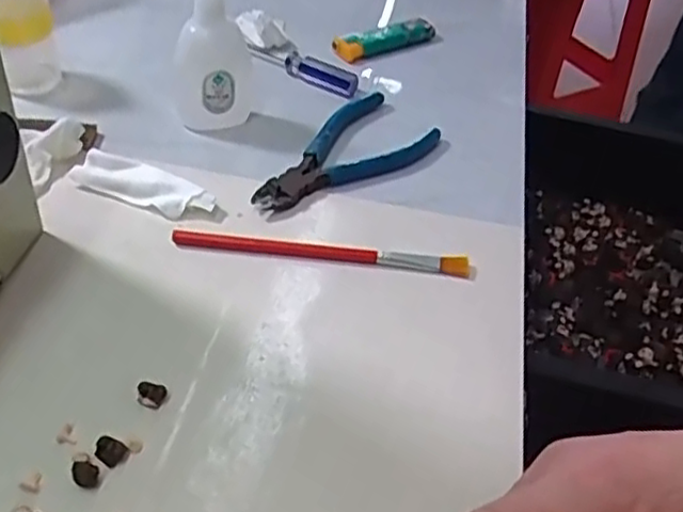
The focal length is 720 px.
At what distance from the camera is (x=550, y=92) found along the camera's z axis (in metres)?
1.812

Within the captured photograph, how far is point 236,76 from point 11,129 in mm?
162

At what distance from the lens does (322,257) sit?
0.352 metres

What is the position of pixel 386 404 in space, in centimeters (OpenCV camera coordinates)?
(1.9, 6.1, 29.8)

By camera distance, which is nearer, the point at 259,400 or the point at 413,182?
the point at 259,400

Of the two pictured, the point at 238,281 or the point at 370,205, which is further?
the point at 370,205

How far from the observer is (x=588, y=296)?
2.430ft

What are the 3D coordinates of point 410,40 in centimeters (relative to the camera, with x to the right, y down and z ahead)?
(4.9, -15.2, 51.1)

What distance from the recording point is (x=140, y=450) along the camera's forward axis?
0.271m

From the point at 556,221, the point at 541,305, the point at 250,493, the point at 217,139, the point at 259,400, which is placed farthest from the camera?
the point at 556,221

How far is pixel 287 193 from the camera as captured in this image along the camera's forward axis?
376 mm

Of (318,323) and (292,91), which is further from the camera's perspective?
(292,91)

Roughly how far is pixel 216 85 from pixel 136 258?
12.0 centimetres

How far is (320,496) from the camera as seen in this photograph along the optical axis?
10.40 inches

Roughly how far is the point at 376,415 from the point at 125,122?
242 mm

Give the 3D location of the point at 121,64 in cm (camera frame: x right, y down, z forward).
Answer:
(-14.5, -12.6, 47.7)

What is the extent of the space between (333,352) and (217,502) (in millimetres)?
82

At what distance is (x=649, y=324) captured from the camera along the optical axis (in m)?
0.715

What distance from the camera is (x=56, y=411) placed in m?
0.282

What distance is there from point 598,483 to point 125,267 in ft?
0.782

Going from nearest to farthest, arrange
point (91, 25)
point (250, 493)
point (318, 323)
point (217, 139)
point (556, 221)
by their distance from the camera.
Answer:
point (250, 493) → point (318, 323) → point (217, 139) → point (91, 25) → point (556, 221)

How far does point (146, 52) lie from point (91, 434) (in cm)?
30.8

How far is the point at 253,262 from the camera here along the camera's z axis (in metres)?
0.346
